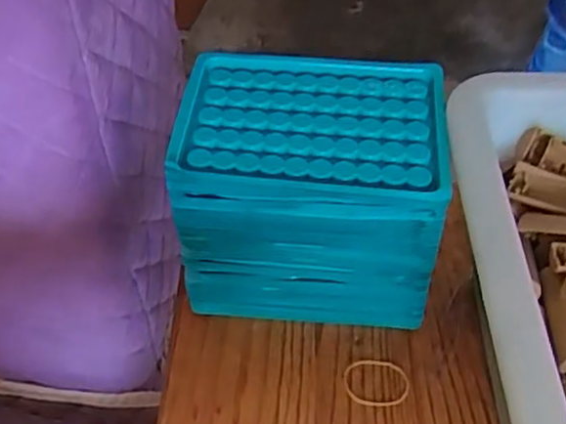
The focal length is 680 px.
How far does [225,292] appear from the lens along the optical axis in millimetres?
373

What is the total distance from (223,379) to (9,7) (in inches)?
8.40

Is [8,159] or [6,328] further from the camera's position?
[6,328]

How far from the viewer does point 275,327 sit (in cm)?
39.2

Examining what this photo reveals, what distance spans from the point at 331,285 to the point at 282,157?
79mm

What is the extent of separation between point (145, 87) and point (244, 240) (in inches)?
5.47

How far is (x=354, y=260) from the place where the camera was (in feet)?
1.112

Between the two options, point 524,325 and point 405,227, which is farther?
point 405,227

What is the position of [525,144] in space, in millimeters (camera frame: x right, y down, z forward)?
(121, -34, 340)

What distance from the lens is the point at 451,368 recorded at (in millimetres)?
373

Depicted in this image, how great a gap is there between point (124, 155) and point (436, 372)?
0.213 m

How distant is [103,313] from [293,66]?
19.1cm

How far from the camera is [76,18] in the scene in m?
0.319

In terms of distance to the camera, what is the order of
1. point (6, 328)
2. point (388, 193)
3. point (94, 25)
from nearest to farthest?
1. point (388, 193)
2. point (94, 25)
3. point (6, 328)

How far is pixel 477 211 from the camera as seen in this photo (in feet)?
0.945

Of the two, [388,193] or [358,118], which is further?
[358,118]

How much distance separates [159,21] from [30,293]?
19.0 centimetres

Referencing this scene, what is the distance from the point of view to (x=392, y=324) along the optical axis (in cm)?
38.1

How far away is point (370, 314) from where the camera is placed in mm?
372

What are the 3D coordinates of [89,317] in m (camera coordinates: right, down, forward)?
(-0.119, 0.064, 0.418)

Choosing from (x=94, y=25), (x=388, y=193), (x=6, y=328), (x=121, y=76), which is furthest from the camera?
(x=6, y=328)

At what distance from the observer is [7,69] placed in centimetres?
31.8

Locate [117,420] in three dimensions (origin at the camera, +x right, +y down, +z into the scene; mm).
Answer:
(-115, 145, 474)
